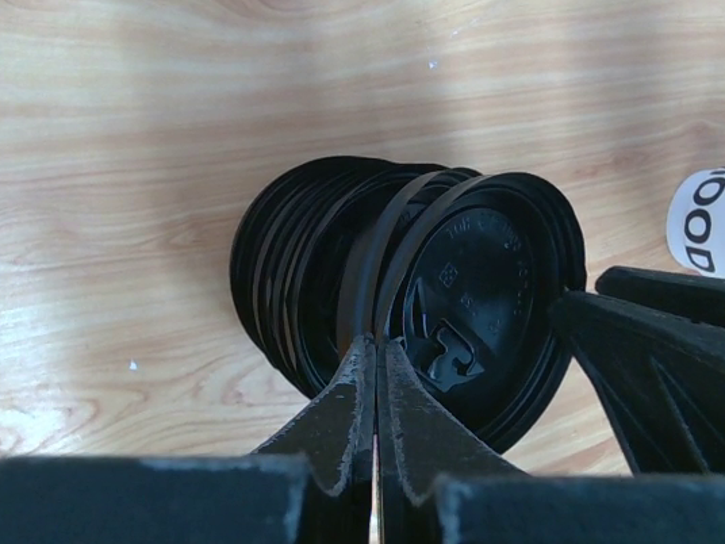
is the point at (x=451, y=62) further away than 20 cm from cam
Yes.
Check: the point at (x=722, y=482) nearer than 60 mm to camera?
Yes.
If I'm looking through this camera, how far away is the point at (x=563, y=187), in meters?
0.307 m.
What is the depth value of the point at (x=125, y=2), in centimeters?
21.4 cm.
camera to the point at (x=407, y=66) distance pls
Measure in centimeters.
26.1 cm.
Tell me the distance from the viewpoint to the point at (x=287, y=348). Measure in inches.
7.8 in.
